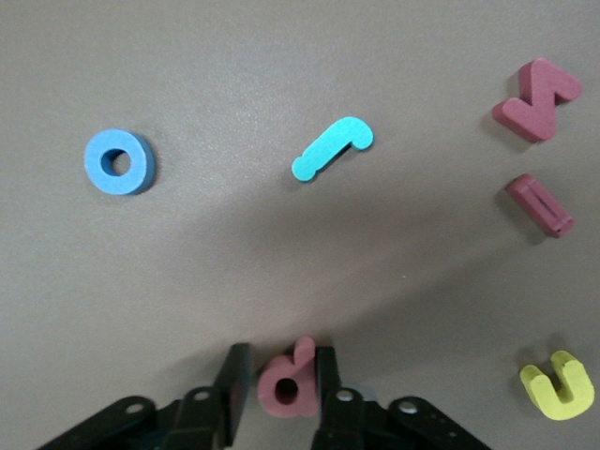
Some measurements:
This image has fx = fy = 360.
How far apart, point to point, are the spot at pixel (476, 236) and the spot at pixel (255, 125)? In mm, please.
100 millimeters

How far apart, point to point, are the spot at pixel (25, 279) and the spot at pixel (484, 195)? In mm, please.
194 millimeters

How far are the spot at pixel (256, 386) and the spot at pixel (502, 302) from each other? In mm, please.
111 millimeters

